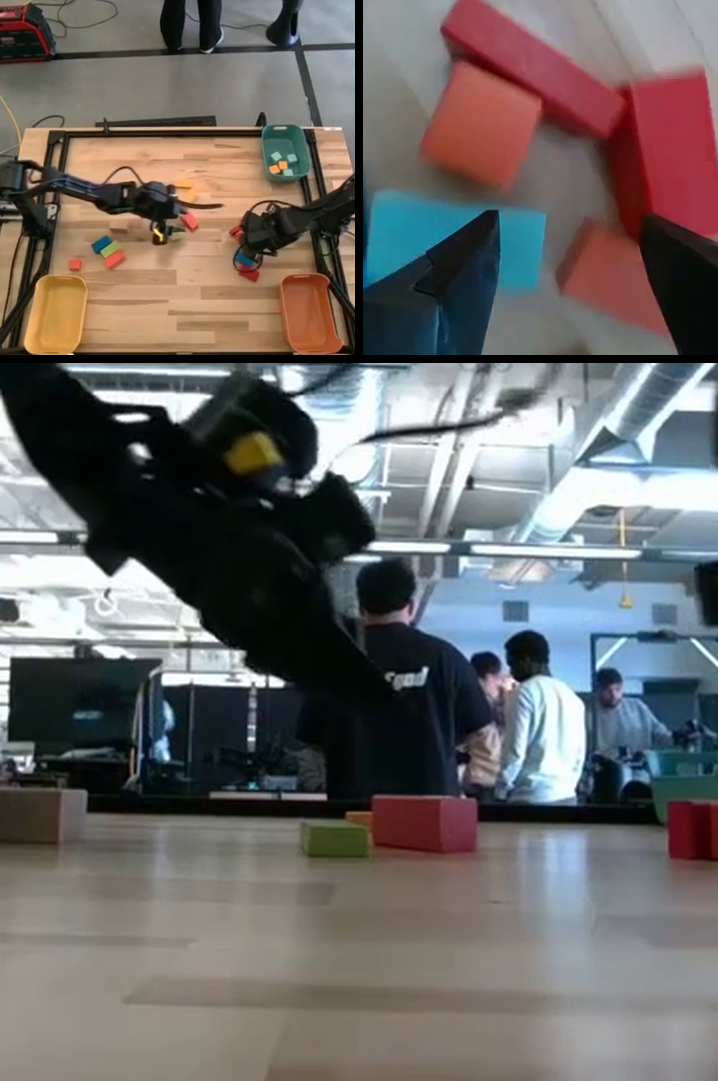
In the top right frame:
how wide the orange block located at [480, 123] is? roughly 2.9 centimeters
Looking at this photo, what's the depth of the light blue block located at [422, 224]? Close to 11.8 centimeters.
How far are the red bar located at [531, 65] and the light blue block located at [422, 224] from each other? That's roughly 6.5 centimeters.
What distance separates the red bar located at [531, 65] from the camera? The camera is 10.4 centimeters from the red bar located at [531, 65].
